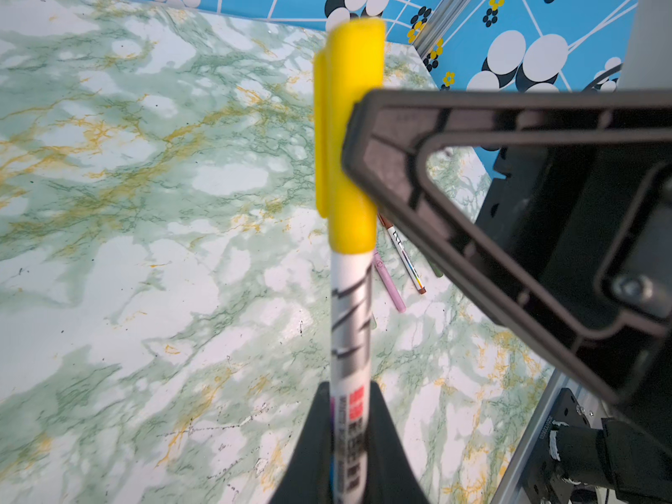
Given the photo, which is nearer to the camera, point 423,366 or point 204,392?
point 204,392

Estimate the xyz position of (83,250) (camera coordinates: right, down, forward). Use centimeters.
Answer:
(-20.9, -0.2, 24.0)

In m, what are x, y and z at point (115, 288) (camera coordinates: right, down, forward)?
(-0.184, 0.027, 0.242)

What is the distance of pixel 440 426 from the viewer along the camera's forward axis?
1.151 ft

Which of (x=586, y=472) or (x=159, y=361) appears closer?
(x=159, y=361)

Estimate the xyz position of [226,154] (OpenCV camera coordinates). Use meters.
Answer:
(-0.128, -0.109, 0.330)

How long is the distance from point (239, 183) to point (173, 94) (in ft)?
0.401

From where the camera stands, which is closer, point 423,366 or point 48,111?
point 48,111

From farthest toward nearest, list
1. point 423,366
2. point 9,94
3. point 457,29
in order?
point 457,29 > point 423,366 > point 9,94

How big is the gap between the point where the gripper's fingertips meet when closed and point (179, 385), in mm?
204

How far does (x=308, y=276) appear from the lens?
1.087 ft

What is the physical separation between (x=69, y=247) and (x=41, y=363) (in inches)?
3.24

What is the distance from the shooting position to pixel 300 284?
1.060 feet

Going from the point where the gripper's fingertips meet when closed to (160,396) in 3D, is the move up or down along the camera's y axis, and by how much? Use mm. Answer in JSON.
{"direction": "down", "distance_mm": 61}

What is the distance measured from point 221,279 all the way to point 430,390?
281 millimetres

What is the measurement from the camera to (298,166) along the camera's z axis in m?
0.376

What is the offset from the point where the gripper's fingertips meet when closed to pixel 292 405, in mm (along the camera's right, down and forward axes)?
(-44, 91, 181)

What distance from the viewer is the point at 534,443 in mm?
408

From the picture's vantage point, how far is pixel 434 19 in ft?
2.187

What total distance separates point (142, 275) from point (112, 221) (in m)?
0.053

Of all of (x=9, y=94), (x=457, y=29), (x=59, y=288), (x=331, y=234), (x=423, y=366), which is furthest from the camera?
(x=457, y=29)

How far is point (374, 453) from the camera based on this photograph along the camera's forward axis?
6.8 centimetres

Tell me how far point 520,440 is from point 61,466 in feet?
1.645

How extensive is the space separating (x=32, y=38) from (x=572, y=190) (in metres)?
0.445

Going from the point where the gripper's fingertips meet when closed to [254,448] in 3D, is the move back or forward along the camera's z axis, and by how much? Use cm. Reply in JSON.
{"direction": "forward", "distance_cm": 15.6}

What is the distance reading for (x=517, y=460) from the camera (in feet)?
1.265

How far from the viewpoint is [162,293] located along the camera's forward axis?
10.10 inches
